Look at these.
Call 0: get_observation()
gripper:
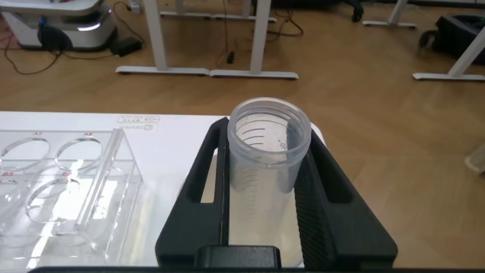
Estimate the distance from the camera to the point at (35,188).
0.166 meters
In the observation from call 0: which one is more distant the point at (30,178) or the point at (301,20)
the point at (301,20)
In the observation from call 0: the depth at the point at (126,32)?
1.970 meters
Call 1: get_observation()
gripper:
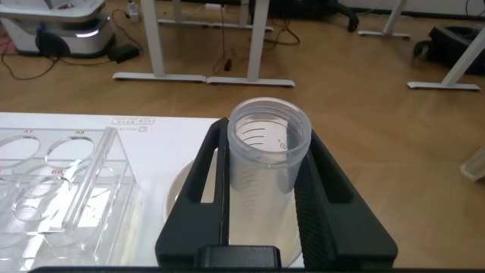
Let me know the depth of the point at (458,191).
1.169 meters
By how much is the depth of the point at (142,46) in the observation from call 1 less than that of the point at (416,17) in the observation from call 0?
0.762 meters
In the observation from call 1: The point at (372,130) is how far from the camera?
1.440 meters
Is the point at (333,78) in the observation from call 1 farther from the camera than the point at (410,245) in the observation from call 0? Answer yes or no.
yes
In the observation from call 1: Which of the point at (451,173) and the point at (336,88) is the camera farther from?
the point at (336,88)
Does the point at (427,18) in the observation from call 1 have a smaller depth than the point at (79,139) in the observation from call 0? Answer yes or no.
no
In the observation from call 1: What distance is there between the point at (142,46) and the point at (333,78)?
1.477 meters
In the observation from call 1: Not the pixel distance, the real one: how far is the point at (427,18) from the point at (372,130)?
2.626 meters
